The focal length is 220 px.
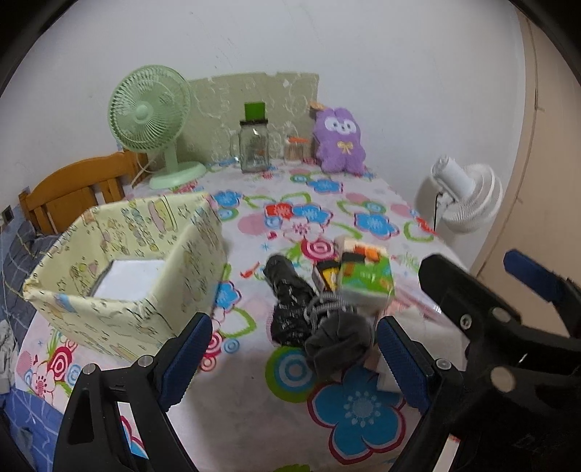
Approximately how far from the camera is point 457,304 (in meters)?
0.06

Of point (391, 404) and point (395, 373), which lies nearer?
point (395, 373)

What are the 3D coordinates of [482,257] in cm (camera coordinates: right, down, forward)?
(112.6, 2.3, 97.3)

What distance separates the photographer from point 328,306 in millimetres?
164

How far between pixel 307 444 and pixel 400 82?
0.88 m

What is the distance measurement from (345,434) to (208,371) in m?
0.13

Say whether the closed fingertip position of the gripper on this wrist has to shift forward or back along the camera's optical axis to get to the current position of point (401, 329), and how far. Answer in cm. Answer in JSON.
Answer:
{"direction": "back", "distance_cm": 3.7}

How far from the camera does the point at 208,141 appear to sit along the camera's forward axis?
0.60 m

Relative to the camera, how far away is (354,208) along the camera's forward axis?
0.41 m

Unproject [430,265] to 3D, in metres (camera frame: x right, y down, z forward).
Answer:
(0.060, 0.005, 0.084)

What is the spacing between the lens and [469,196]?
565 mm

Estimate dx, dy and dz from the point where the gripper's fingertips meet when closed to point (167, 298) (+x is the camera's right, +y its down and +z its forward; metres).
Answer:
(-0.079, -0.007, -0.007)

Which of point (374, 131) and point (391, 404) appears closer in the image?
point (391, 404)

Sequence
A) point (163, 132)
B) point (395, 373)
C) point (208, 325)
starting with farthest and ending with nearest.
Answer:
point (163, 132), point (208, 325), point (395, 373)

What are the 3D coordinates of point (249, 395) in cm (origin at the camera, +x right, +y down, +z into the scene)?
(-3.6, 11.7, 15.6)

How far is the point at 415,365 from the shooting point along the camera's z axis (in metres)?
0.07

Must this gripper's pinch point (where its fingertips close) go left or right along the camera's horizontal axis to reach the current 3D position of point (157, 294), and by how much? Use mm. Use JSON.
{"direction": "left", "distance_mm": 80}

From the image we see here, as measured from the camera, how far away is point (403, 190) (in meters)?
0.78

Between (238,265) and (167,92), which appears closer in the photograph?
(238,265)

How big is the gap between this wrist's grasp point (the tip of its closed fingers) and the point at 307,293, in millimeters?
77

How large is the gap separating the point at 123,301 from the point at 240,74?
67.1cm

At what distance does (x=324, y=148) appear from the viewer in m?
0.55

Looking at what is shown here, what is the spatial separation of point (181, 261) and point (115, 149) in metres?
0.76

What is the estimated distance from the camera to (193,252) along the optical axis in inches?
6.59

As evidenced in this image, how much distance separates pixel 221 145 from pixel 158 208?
0.49 metres

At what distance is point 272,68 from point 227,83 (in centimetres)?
13.7

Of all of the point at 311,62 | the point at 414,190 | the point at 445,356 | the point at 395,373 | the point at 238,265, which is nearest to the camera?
the point at 395,373
